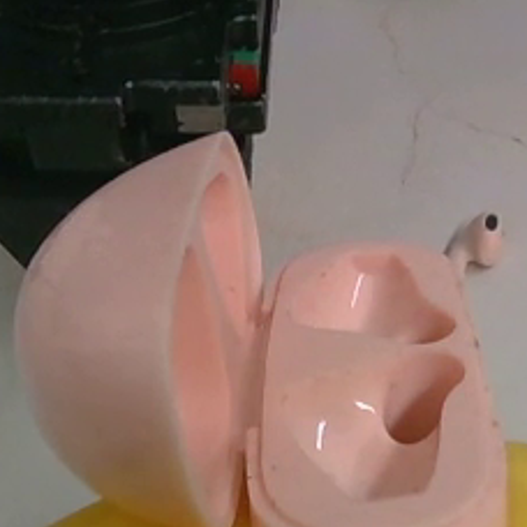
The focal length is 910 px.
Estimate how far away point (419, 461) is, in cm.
7.4
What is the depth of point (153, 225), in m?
0.073
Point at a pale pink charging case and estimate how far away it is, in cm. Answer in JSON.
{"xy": [333, 391], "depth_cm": 7.8}
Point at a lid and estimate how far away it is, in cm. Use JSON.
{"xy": [137, 306], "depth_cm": 6.5}
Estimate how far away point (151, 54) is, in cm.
17.6
